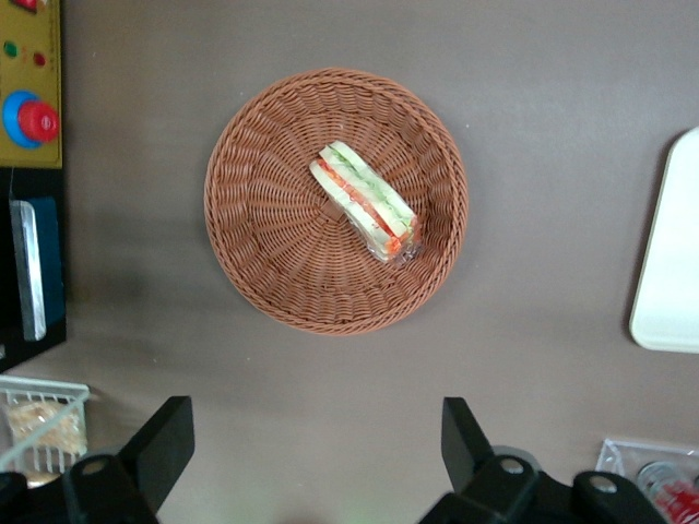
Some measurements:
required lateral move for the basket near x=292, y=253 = Left
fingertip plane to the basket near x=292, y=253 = 0.372 meters
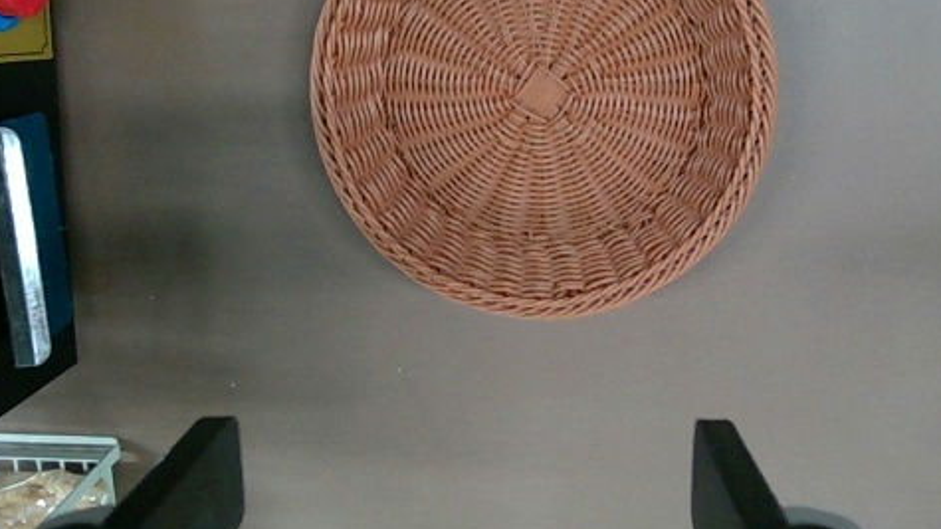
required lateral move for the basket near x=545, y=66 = Right
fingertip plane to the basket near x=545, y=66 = 0.373 meters
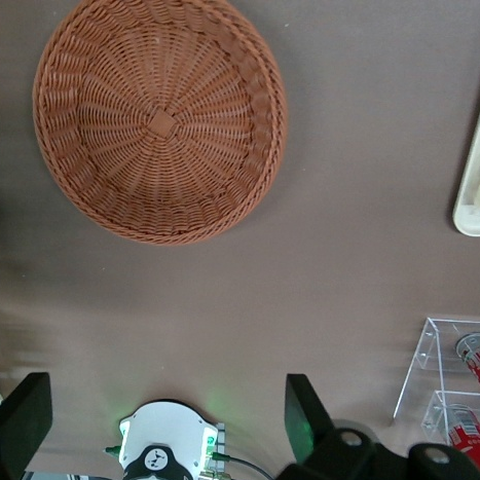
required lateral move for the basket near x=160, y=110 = Left
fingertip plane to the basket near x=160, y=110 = 0.352 meters
